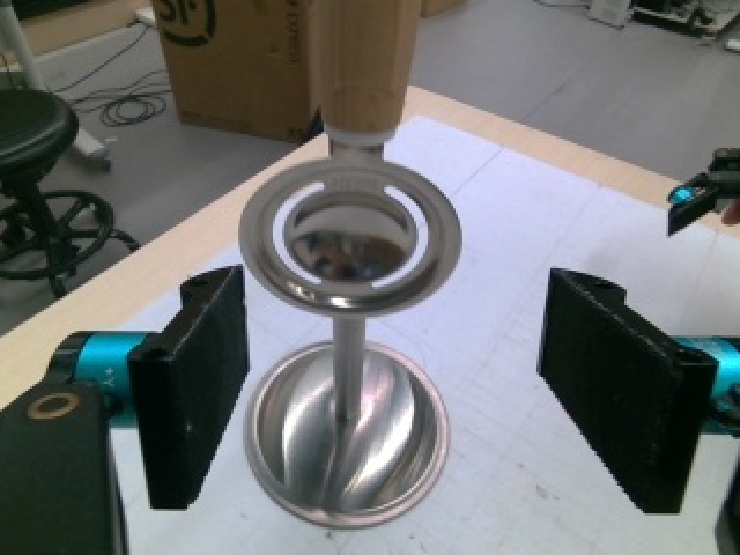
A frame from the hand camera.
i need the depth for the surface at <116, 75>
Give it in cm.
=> 206.6 centimeters
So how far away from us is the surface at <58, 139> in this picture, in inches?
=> 39.0 inches
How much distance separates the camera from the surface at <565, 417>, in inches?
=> 15.2 inches
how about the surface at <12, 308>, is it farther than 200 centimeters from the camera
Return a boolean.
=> False
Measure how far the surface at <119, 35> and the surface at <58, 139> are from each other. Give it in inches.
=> 67.8 inches
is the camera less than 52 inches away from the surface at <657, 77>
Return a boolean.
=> False
